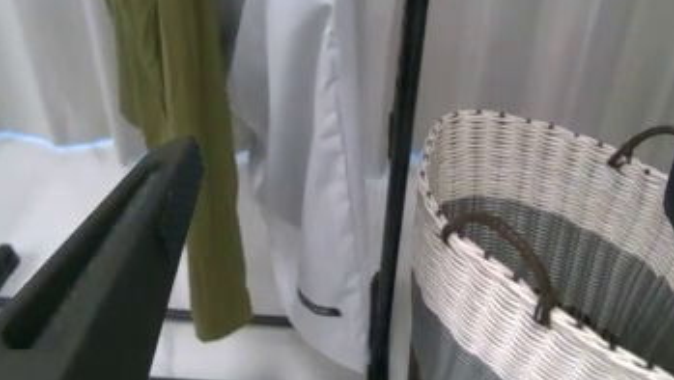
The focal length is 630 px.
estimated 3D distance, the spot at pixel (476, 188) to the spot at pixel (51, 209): 0.91 meters
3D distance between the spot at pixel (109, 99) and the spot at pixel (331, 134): 1.02 meters
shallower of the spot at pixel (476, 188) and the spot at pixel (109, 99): the spot at pixel (476, 188)
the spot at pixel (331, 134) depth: 0.59 meters
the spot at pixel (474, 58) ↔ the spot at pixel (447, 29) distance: 0.10 meters
